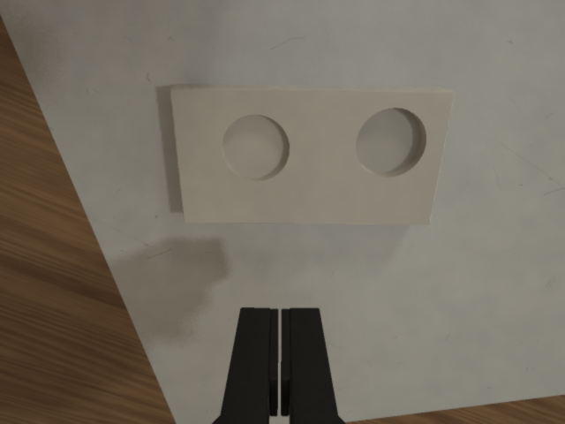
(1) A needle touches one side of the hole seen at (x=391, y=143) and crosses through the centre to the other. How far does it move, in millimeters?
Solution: About 26 mm.
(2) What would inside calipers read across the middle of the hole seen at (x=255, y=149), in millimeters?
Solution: About 25 mm.
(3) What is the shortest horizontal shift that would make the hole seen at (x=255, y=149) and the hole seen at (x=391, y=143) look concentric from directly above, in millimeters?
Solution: About 50 mm.
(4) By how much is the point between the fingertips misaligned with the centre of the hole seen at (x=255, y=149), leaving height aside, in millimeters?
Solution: About 48 mm.
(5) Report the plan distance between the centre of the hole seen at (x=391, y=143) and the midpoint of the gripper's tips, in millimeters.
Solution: About 64 mm.
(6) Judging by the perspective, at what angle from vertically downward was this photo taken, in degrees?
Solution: About 24°.
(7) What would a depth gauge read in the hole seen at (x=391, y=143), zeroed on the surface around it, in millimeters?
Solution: About 6 mm.
